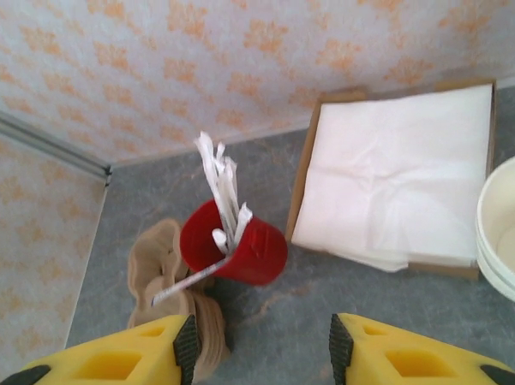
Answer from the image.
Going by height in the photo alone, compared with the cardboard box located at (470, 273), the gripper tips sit lower.
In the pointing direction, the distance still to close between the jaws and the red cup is 27.0 cm.
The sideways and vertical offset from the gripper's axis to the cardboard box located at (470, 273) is 20.2 cm to the right and 13.0 cm down.
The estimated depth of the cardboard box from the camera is 32.2 cm.
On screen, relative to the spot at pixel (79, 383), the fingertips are higher.
